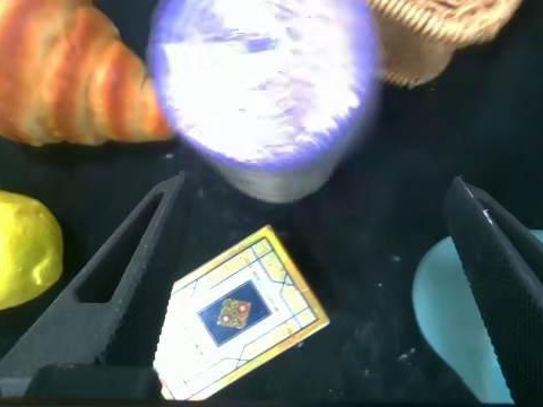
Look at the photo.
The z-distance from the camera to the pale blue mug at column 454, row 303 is 14 cm.
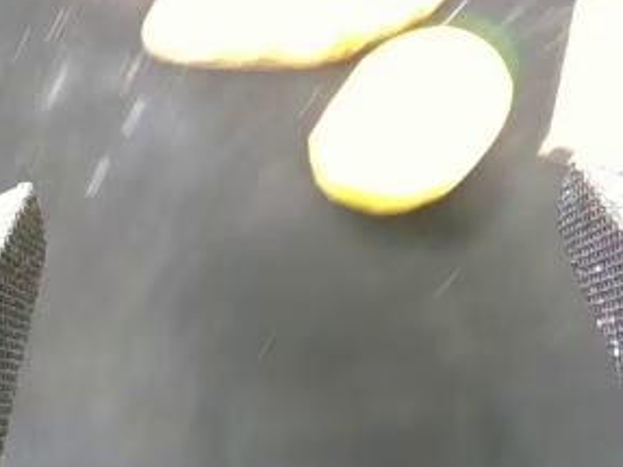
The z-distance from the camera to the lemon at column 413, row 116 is 29 cm.
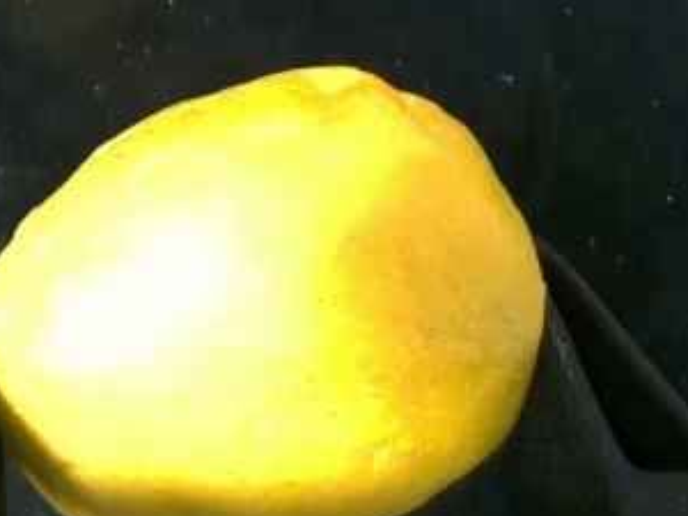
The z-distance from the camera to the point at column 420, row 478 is 9 cm.
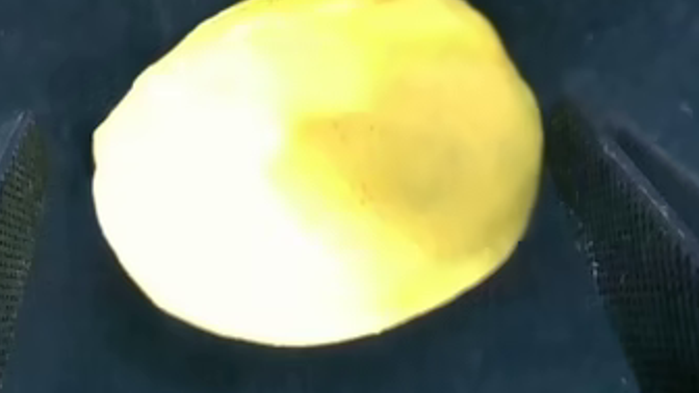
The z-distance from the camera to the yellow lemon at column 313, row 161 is 9 cm.
